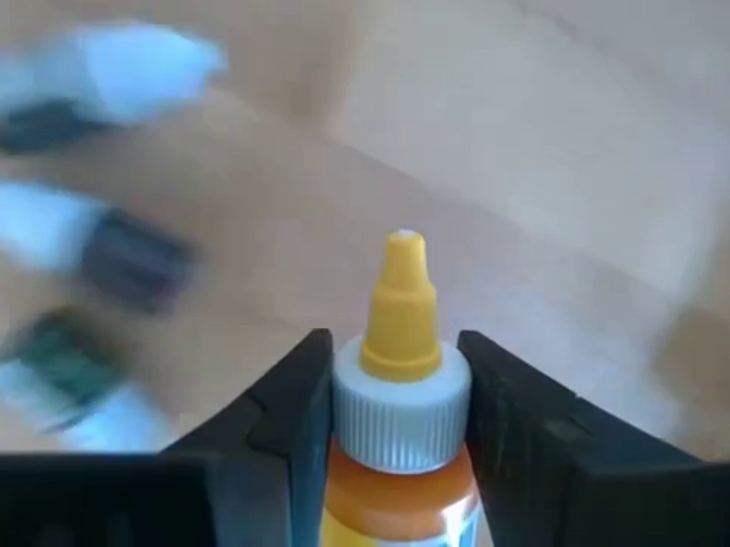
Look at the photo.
Query: Tell me whether the spot at pixel <422, 415> is closer to the camera than the spot at pixel <276, 146>. Yes or no?
Result: Yes
Query: Which one's further back, the spot at pixel <517, 102> or the orange bottle at pixel <393, 411>? Tell me briefly.
Result: Farther: the spot at pixel <517, 102>
Query: From the camera, how far is the spot at pixel <72, 357> in mm? Tell me briefly.
Result: Estimated at 114 mm.
Query: Which sits in front relative to the camera, the spot at pixel <161, 278> or the spot at pixel <682, 418>? Tell me briefly.
Result: The spot at pixel <161, 278> is the nearer one.
Query: Looking at this photo, what's the depth of the spot at pixel <706, 94> in mm? Tell me briefly.
Result: 124 mm from the camera.
Query: dist the orange bottle at pixel <393, 411> to the spot at pixel <72, 357> in mm? Tell me briefly.
Result: About 81 mm apart.
